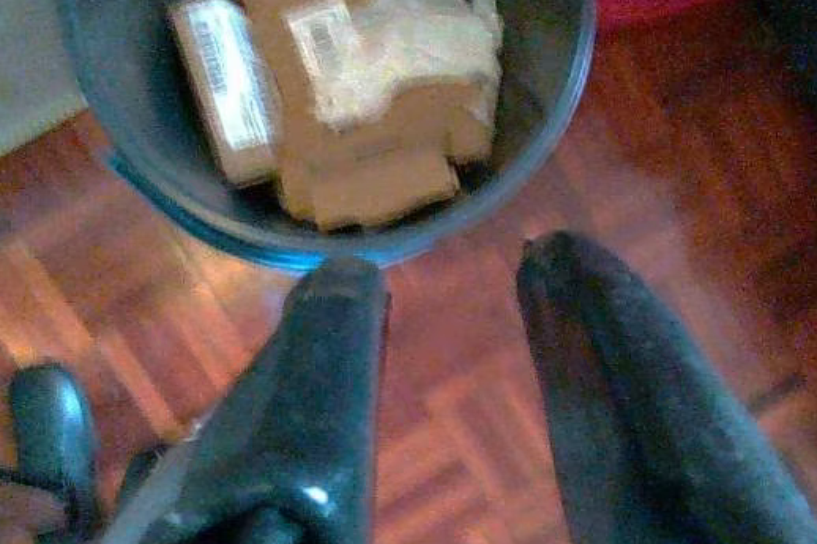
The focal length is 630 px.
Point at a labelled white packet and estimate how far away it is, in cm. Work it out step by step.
Pixel: (223, 87)
Edges: (196, 96), (266, 73)
Span in the image = sqrt((266 - 196)^2 + (96 - 73)^2) = 74 px
Physical span: about 5.1 cm
Depth = focal length * physical span / span in the image = 630 * 5.1 / 74 = 43.4 cm
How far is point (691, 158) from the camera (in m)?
0.693
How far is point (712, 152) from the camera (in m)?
0.695
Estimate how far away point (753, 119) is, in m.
0.697
